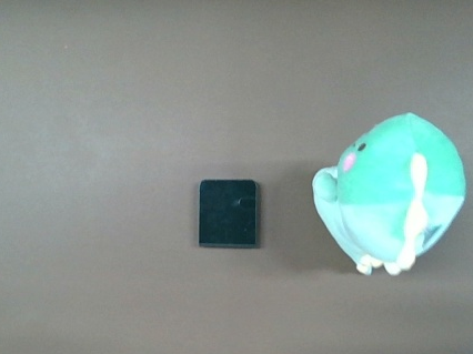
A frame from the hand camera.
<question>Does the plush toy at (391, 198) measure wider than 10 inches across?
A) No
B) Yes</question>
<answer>A)</answer>
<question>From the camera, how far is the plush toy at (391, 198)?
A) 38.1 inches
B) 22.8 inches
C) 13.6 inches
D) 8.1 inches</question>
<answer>C)</answer>
